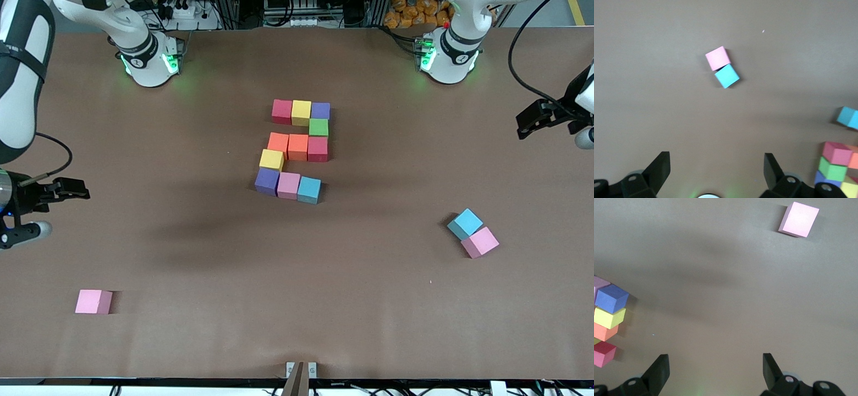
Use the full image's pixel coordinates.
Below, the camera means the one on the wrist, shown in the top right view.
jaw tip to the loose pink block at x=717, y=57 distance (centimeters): 41.6
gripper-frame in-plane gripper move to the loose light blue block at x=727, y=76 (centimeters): right 1.0, up 11.2
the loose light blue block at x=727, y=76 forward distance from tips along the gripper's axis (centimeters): 38.3
